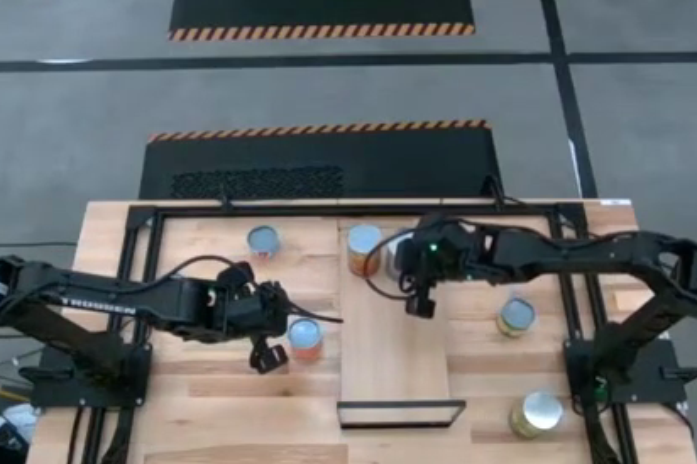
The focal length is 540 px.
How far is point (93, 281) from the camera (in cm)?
68.9
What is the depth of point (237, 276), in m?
0.89
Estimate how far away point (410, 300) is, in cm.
91.5
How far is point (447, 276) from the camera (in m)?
0.89
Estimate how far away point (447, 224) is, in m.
0.79
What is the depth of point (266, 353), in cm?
87.1
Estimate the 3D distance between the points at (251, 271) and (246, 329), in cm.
16.2
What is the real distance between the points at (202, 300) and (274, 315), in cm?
10.2
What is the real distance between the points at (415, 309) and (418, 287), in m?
0.04
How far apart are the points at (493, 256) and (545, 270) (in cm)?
7.6
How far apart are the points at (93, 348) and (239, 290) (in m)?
0.25
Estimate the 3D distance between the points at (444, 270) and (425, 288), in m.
0.06
